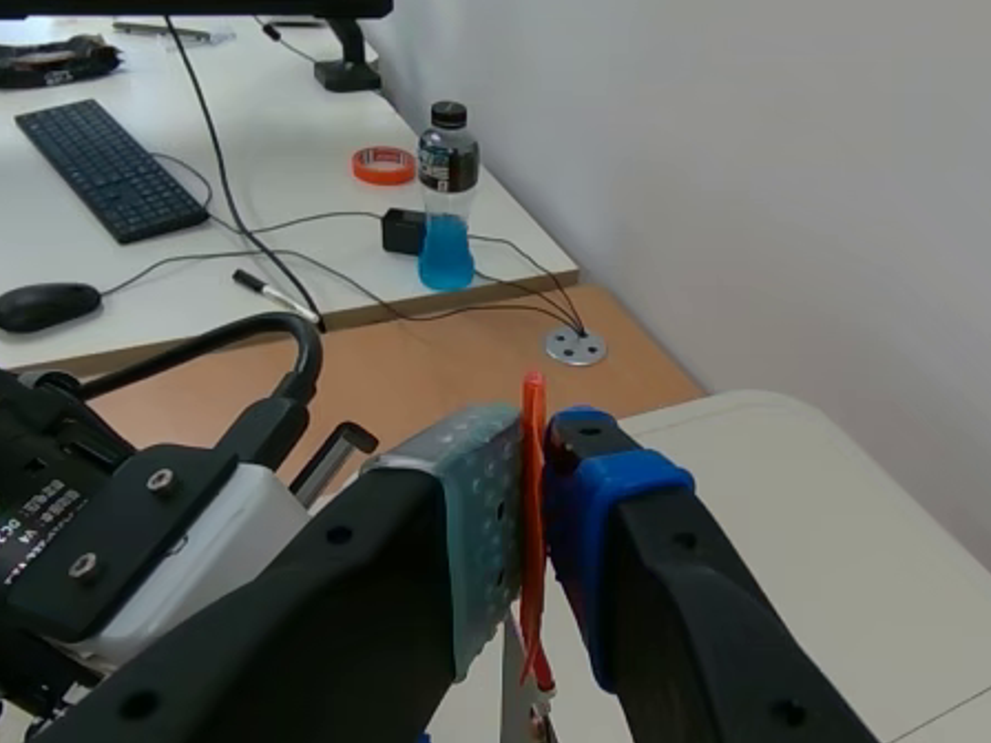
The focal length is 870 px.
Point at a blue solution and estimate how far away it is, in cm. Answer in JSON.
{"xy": [443, 264], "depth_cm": 105.9}
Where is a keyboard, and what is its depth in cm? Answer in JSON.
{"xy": [113, 175], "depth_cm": 113.8}
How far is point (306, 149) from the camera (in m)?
1.30
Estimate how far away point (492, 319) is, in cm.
105.1
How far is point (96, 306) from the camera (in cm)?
94.1
